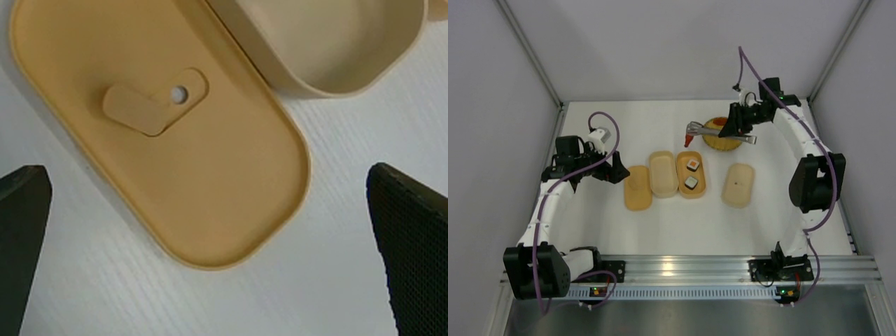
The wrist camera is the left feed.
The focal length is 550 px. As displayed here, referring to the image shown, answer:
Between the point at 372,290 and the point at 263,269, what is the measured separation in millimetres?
75

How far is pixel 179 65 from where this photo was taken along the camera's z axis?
29.8 centimetres

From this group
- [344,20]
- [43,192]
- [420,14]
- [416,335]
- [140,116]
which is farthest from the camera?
[344,20]

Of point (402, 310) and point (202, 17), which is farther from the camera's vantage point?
point (202, 17)

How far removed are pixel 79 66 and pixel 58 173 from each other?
0.184 ft

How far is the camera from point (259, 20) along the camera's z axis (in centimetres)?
31.3

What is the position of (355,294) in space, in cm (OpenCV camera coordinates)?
(7.9, 7.6, 34.8)

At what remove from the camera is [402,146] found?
1.161 ft

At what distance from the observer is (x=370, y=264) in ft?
1.150

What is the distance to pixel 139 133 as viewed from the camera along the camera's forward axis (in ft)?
0.957

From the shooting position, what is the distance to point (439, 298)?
0.356 feet

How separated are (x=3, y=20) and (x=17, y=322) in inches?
7.50

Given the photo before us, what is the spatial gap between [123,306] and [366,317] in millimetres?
150

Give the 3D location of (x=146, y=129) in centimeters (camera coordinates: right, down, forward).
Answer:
(-4.1, -2.1, 28.9)

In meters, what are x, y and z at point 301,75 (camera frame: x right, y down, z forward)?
(0.045, -0.055, 0.323)

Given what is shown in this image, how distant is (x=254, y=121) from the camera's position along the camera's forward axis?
1.026ft

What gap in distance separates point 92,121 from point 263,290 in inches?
5.40

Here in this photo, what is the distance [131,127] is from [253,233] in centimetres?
9.1

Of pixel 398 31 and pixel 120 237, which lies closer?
pixel 120 237

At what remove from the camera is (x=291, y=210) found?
12.56 inches

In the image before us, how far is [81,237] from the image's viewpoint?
0.952 feet

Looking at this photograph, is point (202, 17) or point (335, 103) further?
point (335, 103)

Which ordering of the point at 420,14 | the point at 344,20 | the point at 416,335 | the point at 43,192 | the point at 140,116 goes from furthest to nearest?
the point at 344,20, the point at 420,14, the point at 140,116, the point at 43,192, the point at 416,335
